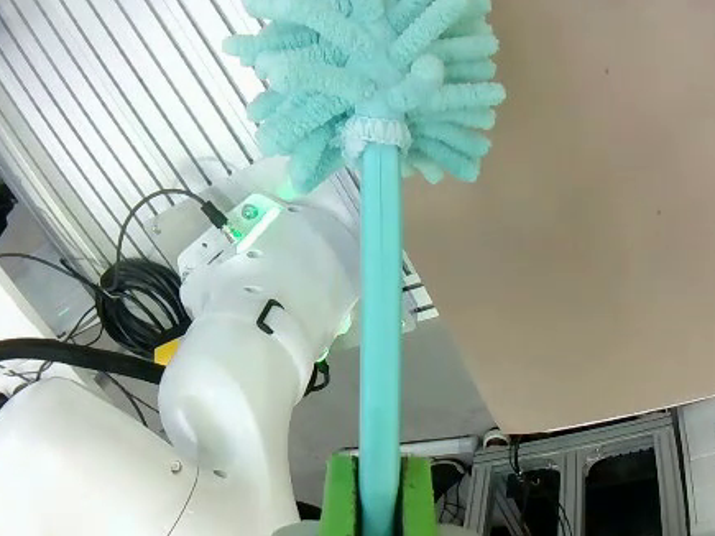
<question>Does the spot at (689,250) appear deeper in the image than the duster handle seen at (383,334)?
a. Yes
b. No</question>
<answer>a</answer>
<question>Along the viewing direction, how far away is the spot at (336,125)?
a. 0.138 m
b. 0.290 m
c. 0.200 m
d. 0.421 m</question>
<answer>a</answer>
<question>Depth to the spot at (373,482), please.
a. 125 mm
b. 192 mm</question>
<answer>a</answer>
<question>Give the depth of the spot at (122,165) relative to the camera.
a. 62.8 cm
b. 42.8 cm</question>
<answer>a</answer>
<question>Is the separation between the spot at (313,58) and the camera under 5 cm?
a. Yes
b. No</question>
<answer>b</answer>
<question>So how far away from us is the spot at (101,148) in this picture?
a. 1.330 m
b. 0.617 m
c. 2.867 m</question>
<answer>b</answer>
